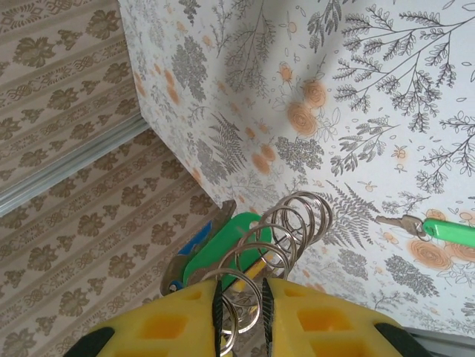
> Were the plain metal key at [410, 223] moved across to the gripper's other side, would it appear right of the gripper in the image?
no
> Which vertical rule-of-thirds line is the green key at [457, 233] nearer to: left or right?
right
